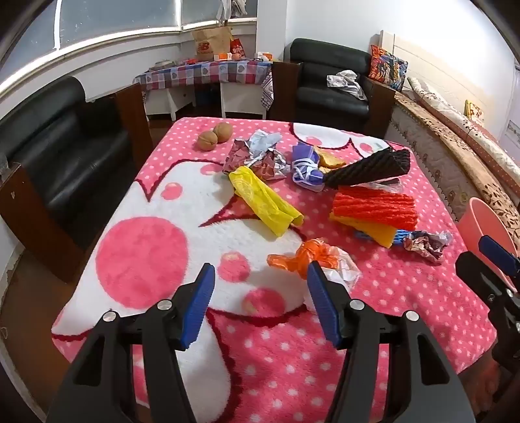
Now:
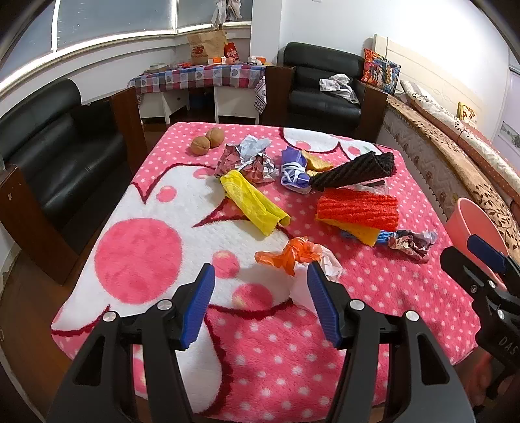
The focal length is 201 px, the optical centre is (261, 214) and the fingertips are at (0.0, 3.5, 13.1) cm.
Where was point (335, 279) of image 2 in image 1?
[353, 283]
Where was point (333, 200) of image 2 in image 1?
[350, 197]
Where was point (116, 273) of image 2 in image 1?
[118, 275]
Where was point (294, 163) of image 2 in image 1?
[306, 159]
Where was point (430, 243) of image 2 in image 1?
[444, 245]
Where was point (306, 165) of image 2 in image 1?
[319, 162]
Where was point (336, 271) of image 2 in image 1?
[354, 275]
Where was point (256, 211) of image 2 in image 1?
[268, 210]
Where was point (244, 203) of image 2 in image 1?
[254, 201]
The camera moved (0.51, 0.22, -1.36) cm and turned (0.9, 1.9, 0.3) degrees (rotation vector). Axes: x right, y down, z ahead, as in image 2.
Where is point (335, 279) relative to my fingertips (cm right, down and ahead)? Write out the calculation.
In image 1: (353, 283)
Lens distortion: too large to triangulate
Estimated depth: about 15.1 cm
Right of the camera: about 6.1 cm
Down from the camera: about 5.3 cm
From the fingertips = (right, down, depth) - fingertips = (6.1, 5.3, 15.1) - (0.0, 3.5, 13.1) = (6.1, 1.8, 2.0) cm
Between the fingers? no
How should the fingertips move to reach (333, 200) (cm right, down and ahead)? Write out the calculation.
In image 1: (350, 197)
Lens distortion: small
With the camera's turn undone = (350, 197) rotated by (-0.9, -1.9, -0.3) degrees = (342, 200)
Parallax in x = 342 - 333 = 9 px, too small to triangulate
Estimated depth: about 19.8 cm
Right of the camera: about 7.5 cm
Down from the camera: about -1.4 cm
From the fingertips = (right, down, depth) - fingertips = (7.5, -1.4, 19.8) - (0.0, 3.5, 13.1) = (7.5, -4.9, 6.7) cm
Between the fingers? no
